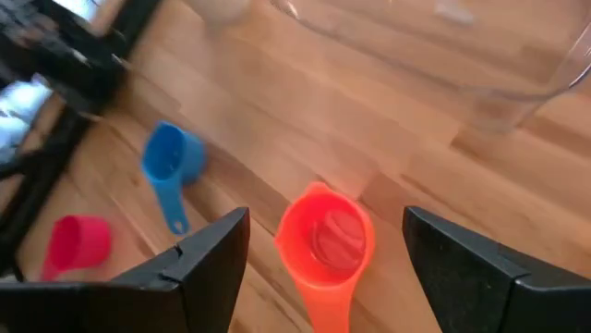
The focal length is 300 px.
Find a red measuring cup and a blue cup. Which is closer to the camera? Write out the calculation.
Red measuring cup: pixel (325, 240), depth ≈ 31.6 cm
Blue cup: pixel (162, 158), depth ≈ 41.1 cm
Comparison: 31.6 < 41.1
Closer to the camera: red measuring cup
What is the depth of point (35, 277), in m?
0.517
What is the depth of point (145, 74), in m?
0.494
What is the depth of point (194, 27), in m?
0.464
